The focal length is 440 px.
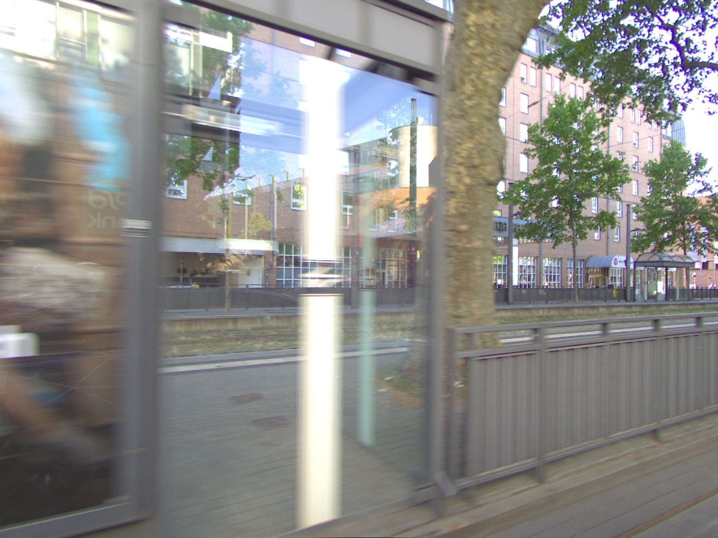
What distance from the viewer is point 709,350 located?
3.91 m

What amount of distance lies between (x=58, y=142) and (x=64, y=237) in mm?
332

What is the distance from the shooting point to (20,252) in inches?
55.9

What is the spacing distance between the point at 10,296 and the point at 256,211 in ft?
92.4

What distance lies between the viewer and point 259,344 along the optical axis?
31.9ft

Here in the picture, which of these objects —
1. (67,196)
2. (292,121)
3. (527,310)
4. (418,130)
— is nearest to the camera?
(67,196)

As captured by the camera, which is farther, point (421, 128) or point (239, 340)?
point (239, 340)

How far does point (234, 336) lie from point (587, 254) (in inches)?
1787

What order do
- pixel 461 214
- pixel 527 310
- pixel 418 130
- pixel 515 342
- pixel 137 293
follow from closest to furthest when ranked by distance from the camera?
pixel 137 293 → pixel 418 130 → pixel 461 214 → pixel 515 342 → pixel 527 310

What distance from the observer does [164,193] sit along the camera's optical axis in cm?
173

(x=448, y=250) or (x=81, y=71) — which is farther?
(x=448, y=250)

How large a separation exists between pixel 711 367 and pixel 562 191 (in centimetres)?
2238

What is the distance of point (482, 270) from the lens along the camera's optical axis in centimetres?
494

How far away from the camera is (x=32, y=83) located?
1475 millimetres

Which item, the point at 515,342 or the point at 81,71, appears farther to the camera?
the point at 515,342

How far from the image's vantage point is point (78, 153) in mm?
1511

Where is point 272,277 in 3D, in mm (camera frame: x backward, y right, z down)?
(-29202, -5655, 572)

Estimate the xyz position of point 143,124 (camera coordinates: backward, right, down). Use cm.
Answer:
(-165, -79, -51)

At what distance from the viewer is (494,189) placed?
4965 millimetres

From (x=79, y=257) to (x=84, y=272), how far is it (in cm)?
5

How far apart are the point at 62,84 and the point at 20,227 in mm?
514

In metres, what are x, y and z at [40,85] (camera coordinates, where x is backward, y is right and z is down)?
(-1.44, -1.02, -0.56)

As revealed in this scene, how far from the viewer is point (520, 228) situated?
2801 centimetres
